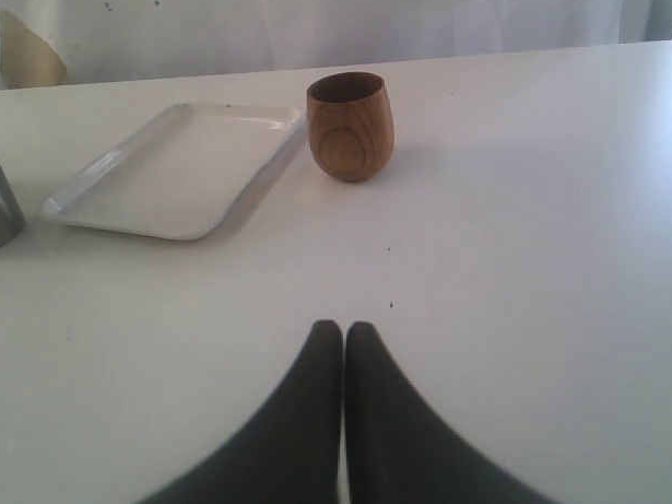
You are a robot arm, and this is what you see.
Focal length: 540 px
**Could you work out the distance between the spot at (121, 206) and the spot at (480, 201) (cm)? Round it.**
roughly 32 cm

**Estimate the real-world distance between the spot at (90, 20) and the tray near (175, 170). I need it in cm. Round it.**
roughly 39 cm

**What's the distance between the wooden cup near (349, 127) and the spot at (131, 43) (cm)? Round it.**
roughly 51 cm

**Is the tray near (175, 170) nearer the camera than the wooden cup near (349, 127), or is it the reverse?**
the wooden cup

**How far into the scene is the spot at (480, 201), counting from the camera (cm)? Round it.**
roughly 43 cm

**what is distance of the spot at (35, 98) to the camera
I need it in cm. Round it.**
roughly 79 cm

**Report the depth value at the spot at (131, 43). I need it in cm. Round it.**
roughly 78 cm

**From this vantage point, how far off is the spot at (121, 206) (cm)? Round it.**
roughly 50 cm

